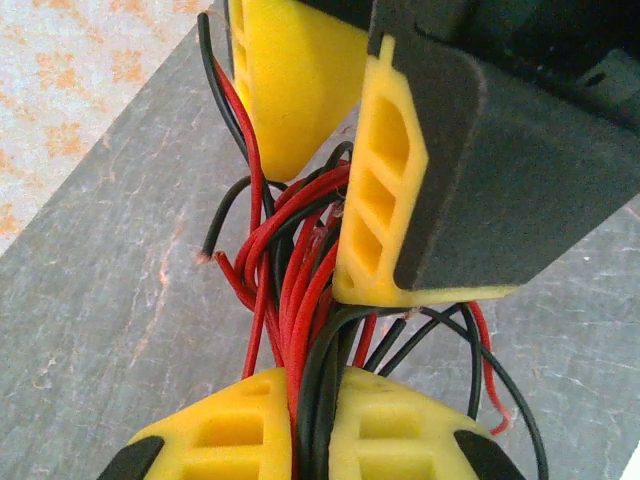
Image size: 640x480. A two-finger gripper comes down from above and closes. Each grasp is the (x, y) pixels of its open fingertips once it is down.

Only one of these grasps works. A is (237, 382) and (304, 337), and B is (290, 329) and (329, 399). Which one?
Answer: A

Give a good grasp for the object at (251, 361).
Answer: [[260, 331], [282, 391]]

